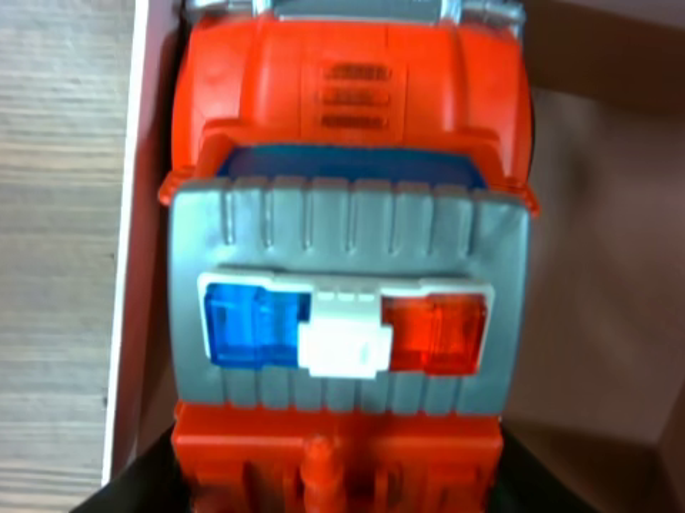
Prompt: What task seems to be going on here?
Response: It looks like a toy truck is being placed into or picked up from a box.

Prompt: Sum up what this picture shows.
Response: The picture shows a close view from above of a red and grey toy truck in an open box.

Prompt: distance from camera to the spot at pixel (296,265) in centimetres? Roughly is fine.
Response: Relative to the camera, the spot at pixel (296,265) sits at a depth of 6 cm.

Prompt: Which of the spot at pixel (665,432) and the red toy truck at (343,285) is at the front, depth-wise?
Response: Between the spot at pixel (665,432) and the red toy truck at (343,285), the lens is nearest to the red toy truck at (343,285).

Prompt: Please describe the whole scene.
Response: A red toy truck with a grey roof is seen from above, with a blue and red light bar on top. It is beside the left wall of an open box with a plain brownish inside. To the left of the box is a grey-brown surface with a streaky, wood-like pattern.

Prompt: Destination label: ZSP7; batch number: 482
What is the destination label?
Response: The destination label is ZSP7.

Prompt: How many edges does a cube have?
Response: A cube has 12 edges.

